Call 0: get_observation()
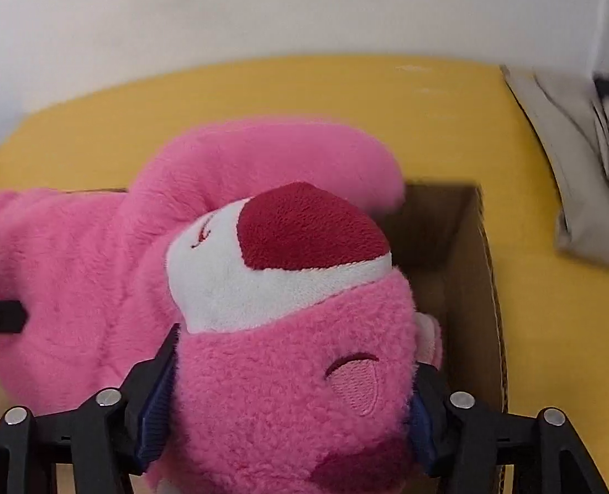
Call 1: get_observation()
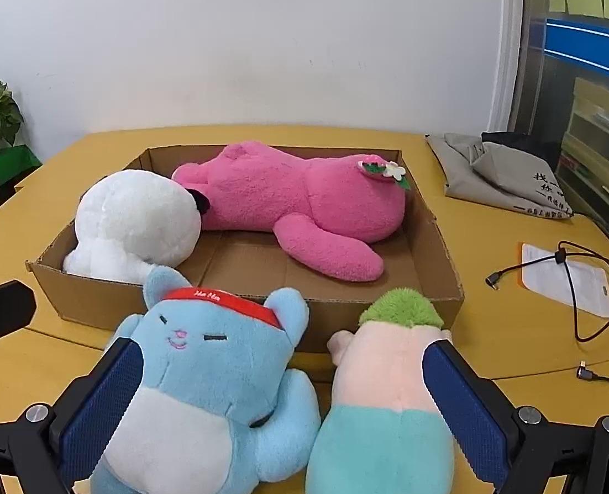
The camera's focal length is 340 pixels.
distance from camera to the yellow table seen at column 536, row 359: 0.309 m
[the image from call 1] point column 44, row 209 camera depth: 0.553 m
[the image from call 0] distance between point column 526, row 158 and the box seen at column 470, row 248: 0.216 m
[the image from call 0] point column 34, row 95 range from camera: 0.623 m
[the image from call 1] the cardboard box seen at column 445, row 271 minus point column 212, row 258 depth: -0.101 m
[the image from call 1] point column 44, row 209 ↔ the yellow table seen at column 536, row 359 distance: 0.869 m
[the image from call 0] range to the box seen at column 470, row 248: 0.190 m
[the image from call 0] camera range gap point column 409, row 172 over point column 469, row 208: 0.119 m
